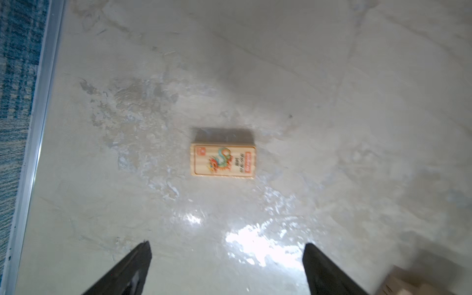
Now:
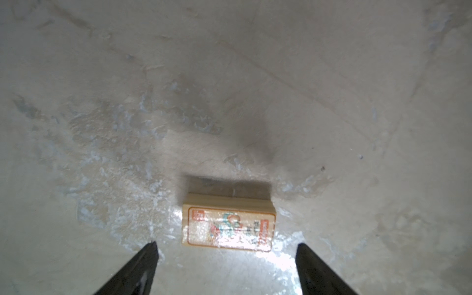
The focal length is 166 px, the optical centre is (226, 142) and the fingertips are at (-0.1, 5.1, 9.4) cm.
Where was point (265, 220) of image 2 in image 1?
[248, 152]
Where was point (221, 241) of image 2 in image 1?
[218, 170]
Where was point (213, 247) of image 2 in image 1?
[213, 175]
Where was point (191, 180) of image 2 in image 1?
[196, 131]
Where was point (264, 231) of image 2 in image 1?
[248, 161]
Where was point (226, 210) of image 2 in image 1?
[220, 146]
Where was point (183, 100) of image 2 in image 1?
[188, 74]
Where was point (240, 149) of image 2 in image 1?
[229, 105]
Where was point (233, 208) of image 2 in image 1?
[225, 144]
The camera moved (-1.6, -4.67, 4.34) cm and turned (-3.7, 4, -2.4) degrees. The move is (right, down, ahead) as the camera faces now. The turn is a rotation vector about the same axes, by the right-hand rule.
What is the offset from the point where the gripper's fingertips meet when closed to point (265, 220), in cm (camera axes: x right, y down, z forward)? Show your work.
Same point in image 1: (248, 152)
Lens distortion: small
Corrected for the turn = (248, 152) rotated by (3.7, -4, 2.4) degrees = (236, 142)
Disparity in y = 142 - 220 = -78 px
Pixels from centre = 142 - 142 = 0 px
Depth = (focal length × move down - pixels from centre × move ahead) / disparity = (166 × (-4.67) - 0 × 4.34) / (-78) = (-775.22 - 0) / (-78) = -775.22 / (-78) = 9.9 cm
Right of the camera ≈ 2.3 cm
Down from the camera ≈ 4.4 cm
From the fingertips = (right, down, depth) - fingertips = (2.3, 4.4, 9.9) - (-0.1, 5.1, 9.4) = (2.4, -0.7, 0.5) cm
Is that point where the fingertips would close? maybe
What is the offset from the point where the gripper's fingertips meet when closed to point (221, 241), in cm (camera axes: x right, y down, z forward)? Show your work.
Same point in image 1: (218, 170)
Lens distortion: small
Corrected for the turn = (218, 170) rotated by (3.7, -4, 2.4) degrees = (206, 159)
Disparity in y = 159 - 241 = -82 px
Pixels from centre = 159 - 142 = 17 px
Depth = (focal length × move down - pixels from centre × move ahead) / disparity = (166 × (-4.67) - 17 × 4.34) / (-82) = (-775.22 - 73.78) / (-82) = -849 / (-82) = 10.4 cm
Right of the camera ≈ -0.3 cm
Down from the camera ≈ 5.8 cm
From the fingertips = (right, down, depth) - fingertips = (-0.3, 5.8, 10.4) - (-0.1, 5.1, 9.4) = (-0.2, 0.7, 1.0) cm
Is that point where the fingertips would close? maybe
